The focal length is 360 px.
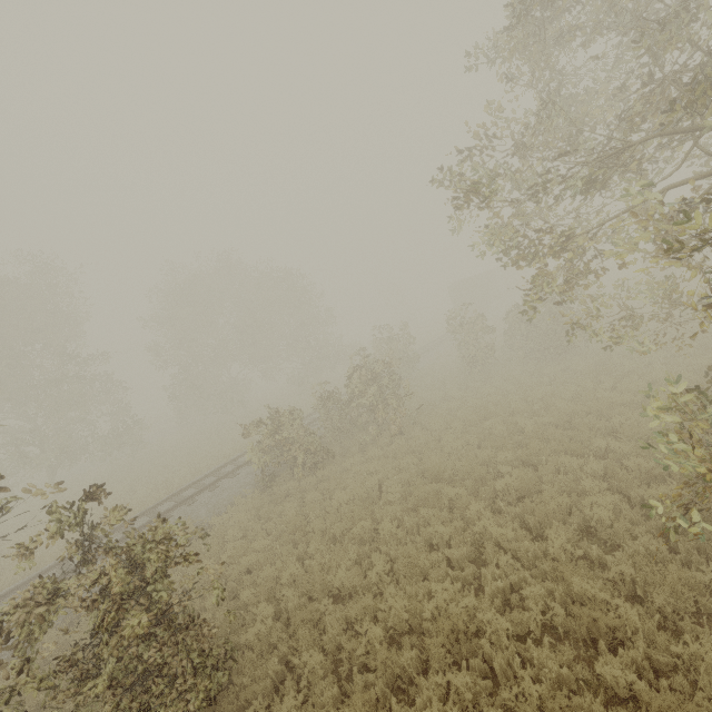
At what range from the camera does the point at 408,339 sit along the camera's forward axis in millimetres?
22328

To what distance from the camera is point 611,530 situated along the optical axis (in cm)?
690

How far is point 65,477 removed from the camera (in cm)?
3183

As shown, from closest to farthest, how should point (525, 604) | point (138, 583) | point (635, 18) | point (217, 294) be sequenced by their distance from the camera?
point (138, 583)
point (525, 604)
point (635, 18)
point (217, 294)

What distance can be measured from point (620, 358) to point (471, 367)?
6804mm

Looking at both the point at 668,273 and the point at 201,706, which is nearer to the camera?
the point at 201,706

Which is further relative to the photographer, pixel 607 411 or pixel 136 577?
pixel 607 411

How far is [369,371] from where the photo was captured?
17.0 m

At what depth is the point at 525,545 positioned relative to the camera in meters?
7.28

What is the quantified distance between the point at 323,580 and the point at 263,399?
29.9 meters

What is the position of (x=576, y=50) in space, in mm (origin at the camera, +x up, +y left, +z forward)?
(7915, -5723, 9227)

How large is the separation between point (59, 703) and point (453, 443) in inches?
419

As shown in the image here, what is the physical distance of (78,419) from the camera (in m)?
26.8

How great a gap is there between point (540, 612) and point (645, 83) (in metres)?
9.32

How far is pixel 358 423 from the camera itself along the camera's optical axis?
16812 millimetres

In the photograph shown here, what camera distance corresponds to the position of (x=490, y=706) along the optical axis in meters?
4.88

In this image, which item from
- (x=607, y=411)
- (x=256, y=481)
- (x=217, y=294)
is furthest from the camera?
(x=217, y=294)

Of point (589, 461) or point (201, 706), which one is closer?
point (201, 706)

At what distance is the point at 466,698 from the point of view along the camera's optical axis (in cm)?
500

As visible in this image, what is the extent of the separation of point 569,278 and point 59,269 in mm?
30749

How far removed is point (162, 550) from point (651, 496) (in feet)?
30.2

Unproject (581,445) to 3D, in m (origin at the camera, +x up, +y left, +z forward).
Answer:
(-2.44, -6.13, 9.69)
